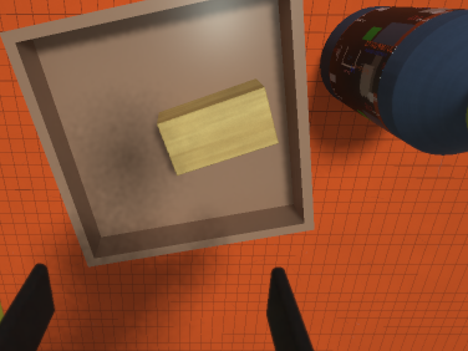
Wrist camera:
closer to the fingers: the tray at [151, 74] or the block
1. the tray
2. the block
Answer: 2.
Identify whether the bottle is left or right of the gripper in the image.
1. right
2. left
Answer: 1.
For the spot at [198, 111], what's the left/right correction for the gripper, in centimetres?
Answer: right: 1.5 cm
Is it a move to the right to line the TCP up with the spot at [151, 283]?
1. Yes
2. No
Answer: 2.
